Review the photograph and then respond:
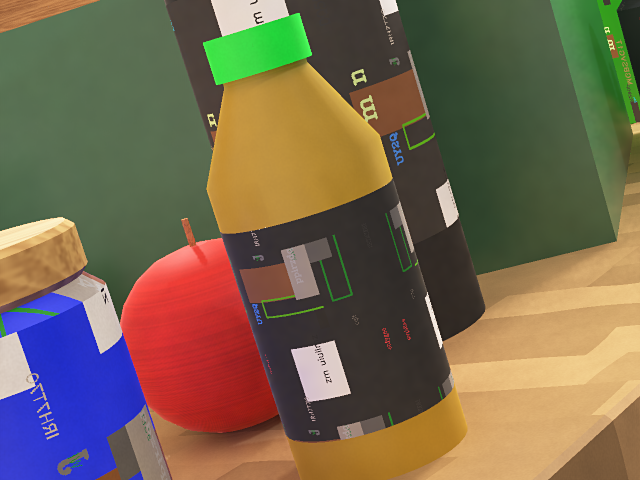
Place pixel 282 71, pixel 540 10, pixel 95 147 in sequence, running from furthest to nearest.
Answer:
pixel 95 147
pixel 540 10
pixel 282 71

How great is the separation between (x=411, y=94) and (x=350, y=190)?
152 mm

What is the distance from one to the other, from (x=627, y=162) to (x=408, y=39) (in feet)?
0.74

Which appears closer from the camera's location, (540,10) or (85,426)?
(85,426)

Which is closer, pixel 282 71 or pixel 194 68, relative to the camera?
pixel 282 71

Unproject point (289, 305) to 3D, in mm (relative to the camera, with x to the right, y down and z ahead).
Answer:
(-9, 19, 401)

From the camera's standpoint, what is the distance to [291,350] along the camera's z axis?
0.41 m

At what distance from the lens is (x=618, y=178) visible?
27.80 inches

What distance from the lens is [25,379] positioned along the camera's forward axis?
34.4 cm

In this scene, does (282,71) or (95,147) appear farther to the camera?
(95,147)

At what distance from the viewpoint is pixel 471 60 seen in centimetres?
61.2

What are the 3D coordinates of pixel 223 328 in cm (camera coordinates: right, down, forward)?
(-3.3, 3.0, 47.1)

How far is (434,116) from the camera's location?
2.041 feet

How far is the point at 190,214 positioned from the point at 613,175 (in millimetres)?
208

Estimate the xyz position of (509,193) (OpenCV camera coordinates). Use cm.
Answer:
(8.5, -2.1, 62.2)

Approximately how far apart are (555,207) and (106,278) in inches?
8.68

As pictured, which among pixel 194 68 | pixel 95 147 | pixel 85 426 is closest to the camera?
pixel 85 426

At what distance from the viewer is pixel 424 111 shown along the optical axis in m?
0.55

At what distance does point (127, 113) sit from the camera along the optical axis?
65.7cm

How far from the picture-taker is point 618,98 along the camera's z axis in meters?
0.85

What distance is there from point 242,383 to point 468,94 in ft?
0.67

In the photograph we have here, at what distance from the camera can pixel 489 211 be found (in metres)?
0.63

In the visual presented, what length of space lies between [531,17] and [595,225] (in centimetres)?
9.6
